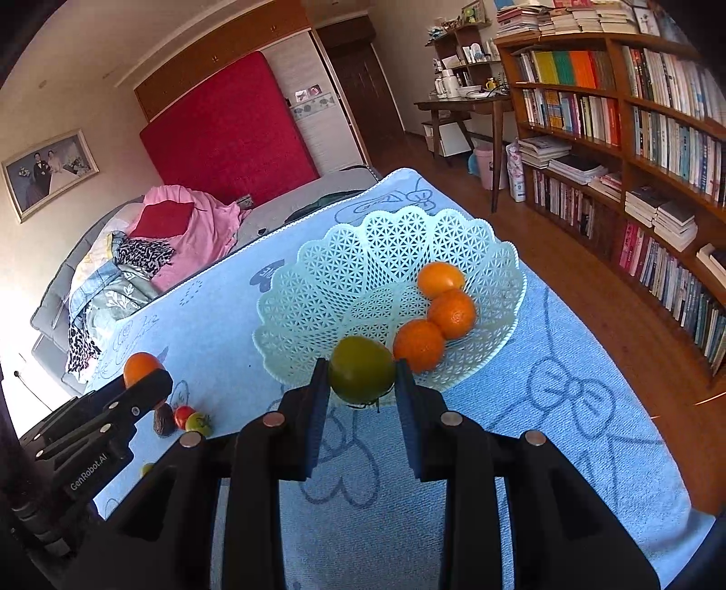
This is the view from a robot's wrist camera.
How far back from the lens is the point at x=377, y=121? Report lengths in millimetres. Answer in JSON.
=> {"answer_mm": 4491}
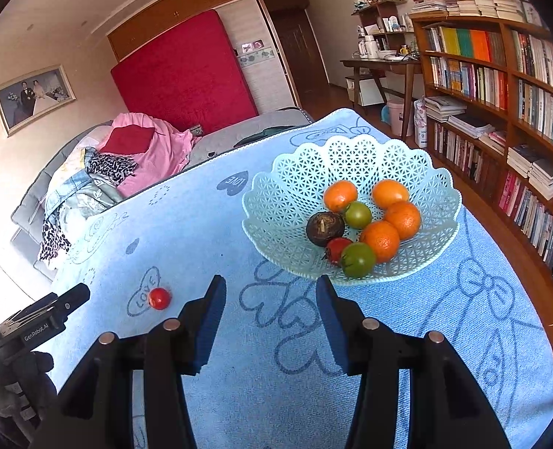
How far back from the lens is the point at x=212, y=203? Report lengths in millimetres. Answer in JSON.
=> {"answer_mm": 365}
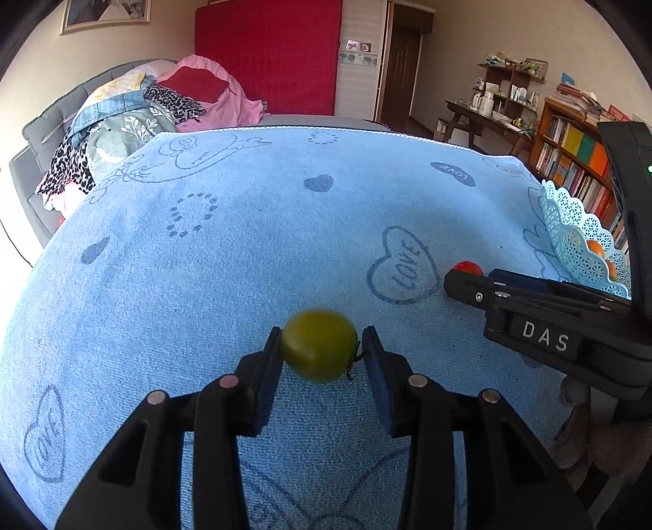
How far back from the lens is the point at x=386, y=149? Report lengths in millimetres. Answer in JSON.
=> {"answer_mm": 352}
